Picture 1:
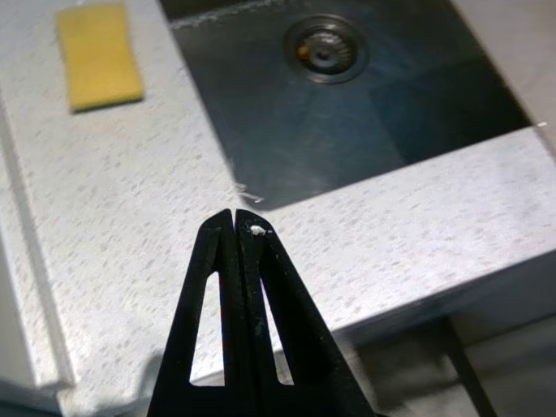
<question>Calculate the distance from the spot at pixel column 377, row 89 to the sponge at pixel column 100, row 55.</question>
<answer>Around 0.443 metres.</answer>
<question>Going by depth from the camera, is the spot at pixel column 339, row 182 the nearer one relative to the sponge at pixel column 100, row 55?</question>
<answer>No.</answer>
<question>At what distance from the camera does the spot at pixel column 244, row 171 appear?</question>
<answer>About 0.690 metres.</answer>
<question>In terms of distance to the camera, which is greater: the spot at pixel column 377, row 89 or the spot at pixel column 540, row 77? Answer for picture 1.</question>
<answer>I'd go with the spot at pixel column 377, row 89.</answer>
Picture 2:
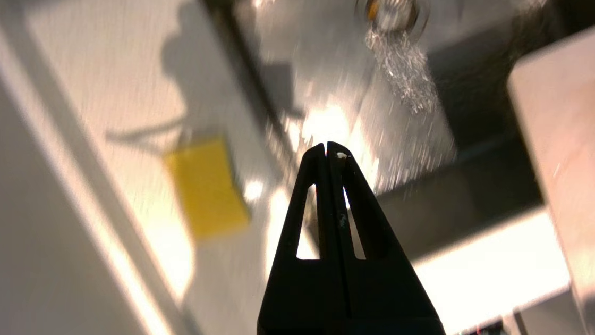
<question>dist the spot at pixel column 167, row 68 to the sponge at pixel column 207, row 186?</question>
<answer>That's roughly 0.121 metres.</answer>
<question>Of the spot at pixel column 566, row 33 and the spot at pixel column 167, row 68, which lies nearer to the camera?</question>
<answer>Going with the spot at pixel column 167, row 68.</answer>
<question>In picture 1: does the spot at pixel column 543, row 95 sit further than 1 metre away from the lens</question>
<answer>No.</answer>
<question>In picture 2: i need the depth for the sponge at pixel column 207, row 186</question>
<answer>Its depth is about 0.335 metres.</answer>
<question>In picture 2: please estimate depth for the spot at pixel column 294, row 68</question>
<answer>Somewhere near 0.573 metres.</answer>
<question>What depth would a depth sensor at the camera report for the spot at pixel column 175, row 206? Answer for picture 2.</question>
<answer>Close to 0.352 metres.</answer>
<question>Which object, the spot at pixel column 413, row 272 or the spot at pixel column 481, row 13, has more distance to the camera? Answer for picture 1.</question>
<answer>The spot at pixel column 481, row 13 is farther.</answer>
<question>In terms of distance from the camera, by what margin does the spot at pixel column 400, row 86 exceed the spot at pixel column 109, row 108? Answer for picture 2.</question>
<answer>0.239 metres, approximately.</answer>
